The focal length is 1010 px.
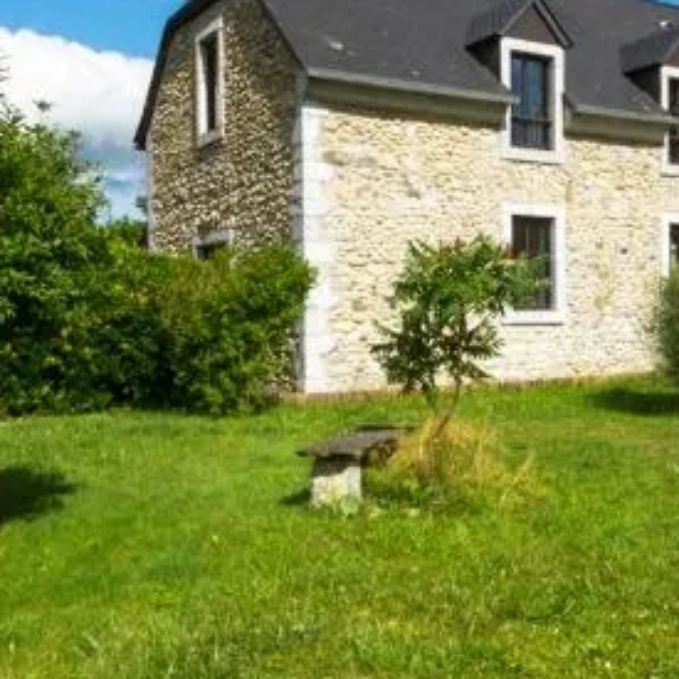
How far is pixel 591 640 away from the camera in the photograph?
3.65m

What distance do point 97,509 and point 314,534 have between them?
1650mm

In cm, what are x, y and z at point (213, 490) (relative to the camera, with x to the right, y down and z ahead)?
(-82, 101, 701)

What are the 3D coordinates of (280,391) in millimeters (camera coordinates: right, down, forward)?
(-739, 676, 13460)

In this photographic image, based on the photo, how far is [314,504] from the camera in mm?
6138

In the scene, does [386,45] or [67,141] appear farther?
[386,45]

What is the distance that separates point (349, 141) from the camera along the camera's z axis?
1339cm

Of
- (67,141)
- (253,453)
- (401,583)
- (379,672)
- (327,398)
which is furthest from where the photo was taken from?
(327,398)

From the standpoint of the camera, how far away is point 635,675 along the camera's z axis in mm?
3313

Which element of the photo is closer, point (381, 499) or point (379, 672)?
point (379, 672)

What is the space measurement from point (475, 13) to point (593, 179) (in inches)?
131

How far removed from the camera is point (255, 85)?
14504mm

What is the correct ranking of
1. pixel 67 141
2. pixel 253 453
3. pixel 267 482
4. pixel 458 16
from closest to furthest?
pixel 67 141 → pixel 267 482 → pixel 253 453 → pixel 458 16

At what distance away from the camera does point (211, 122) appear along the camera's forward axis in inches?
635

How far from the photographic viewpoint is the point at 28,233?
18.4ft

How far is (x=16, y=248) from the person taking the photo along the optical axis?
17.9 feet

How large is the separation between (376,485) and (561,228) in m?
9.72

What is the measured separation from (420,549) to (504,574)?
65 centimetres

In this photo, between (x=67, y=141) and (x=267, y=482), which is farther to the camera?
(x=267, y=482)

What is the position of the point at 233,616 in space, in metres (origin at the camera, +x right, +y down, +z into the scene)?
(-0.41, 1.12, 4.20)

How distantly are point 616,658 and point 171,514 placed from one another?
11.1 feet

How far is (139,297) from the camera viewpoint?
12185 mm

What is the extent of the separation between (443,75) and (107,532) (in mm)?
9770
